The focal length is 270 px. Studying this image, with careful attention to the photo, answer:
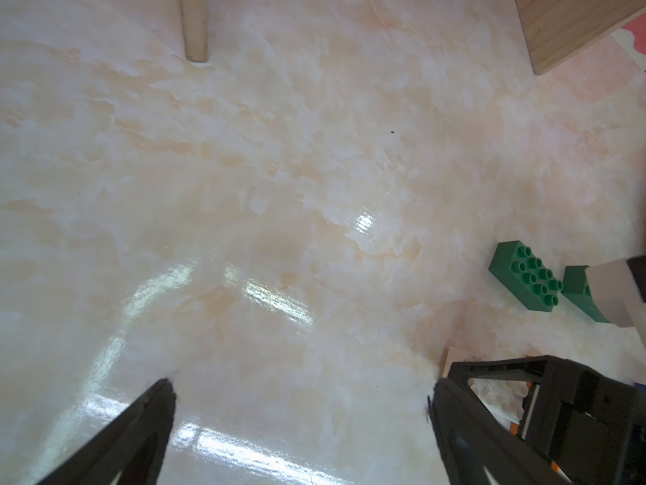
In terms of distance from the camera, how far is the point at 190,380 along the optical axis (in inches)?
6.41

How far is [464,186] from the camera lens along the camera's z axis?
0.890 feet

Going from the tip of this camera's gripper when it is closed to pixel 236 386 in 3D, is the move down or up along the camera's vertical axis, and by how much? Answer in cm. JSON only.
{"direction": "down", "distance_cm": 3.8}

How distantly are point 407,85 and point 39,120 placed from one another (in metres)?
0.28

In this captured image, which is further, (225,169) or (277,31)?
(277,31)

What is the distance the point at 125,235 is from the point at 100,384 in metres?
0.08

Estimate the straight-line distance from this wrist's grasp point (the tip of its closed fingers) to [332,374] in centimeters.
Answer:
11.1

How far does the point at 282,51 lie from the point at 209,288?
17.9 cm

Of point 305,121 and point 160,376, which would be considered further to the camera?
point 305,121

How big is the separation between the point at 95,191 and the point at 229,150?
0.277 ft

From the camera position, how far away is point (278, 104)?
8.11 inches

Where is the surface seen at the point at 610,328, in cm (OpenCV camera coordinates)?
(32.6, 9.2, 33.2)

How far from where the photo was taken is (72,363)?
5.56 inches

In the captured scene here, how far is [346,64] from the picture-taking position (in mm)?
234

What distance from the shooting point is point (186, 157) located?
176 mm

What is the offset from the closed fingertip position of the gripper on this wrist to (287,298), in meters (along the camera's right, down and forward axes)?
(-0.020, -0.012, 0.096)

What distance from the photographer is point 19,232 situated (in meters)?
0.14

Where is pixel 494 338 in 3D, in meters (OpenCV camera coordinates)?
(0.157, 0.083, 0.262)

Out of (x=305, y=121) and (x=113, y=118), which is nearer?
(x=113, y=118)

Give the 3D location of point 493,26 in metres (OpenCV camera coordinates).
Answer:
(0.195, -0.232, 0.320)

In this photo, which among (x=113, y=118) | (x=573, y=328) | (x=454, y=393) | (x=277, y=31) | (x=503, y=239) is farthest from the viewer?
(x=573, y=328)

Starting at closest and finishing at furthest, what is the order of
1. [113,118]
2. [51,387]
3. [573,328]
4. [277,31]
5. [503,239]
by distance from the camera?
[51,387], [113,118], [277,31], [503,239], [573,328]

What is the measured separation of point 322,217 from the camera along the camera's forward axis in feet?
0.69

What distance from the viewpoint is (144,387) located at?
0.503ft

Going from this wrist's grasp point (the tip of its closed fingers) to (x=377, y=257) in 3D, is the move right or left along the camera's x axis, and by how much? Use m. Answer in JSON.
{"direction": "right", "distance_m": 0.049}

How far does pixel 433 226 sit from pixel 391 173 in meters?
0.06

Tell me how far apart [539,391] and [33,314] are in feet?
0.93
